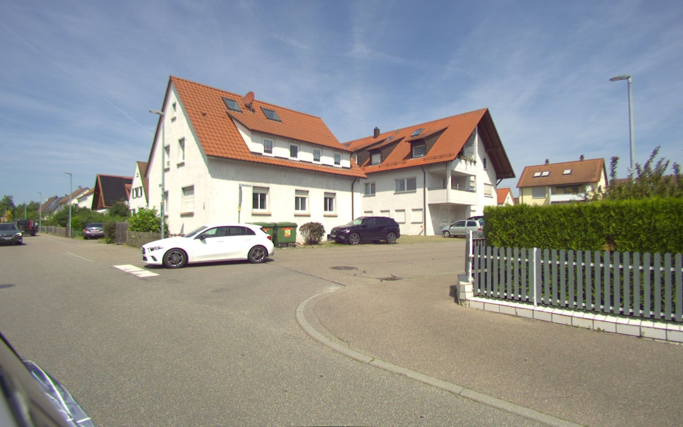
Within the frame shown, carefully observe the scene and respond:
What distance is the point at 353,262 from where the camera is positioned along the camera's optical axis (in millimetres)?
13579

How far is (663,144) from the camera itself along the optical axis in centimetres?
701

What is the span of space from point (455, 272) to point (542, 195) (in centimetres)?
4917

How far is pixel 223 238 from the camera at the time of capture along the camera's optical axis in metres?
12.1

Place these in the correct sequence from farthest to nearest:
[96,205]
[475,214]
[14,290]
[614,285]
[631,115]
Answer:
[96,205]
[475,214]
[631,115]
[14,290]
[614,285]

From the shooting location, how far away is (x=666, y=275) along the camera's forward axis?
14.8 feet

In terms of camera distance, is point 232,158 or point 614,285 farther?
point 232,158

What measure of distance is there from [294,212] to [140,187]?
109ft

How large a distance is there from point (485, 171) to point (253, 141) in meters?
26.9

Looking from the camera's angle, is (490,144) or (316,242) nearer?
(316,242)

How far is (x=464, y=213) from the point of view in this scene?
33.8m

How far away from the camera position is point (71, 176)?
115 feet

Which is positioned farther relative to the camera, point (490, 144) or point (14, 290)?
point (490, 144)

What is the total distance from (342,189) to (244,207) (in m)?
7.47

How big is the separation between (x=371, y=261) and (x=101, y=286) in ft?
29.5

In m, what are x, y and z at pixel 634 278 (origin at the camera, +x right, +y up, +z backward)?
(4.02, -0.86, -4.78)

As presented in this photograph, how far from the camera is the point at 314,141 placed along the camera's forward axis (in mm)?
22819

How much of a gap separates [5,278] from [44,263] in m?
4.30

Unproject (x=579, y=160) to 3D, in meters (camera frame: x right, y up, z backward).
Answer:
(36.00, 7.48, -52.56)

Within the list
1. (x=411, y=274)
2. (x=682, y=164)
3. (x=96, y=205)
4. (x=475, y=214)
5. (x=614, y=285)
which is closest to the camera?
(x=614, y=285)

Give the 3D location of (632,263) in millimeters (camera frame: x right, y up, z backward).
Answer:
(4060, -680, -4859)

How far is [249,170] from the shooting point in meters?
18.8

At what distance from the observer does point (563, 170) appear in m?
52.6
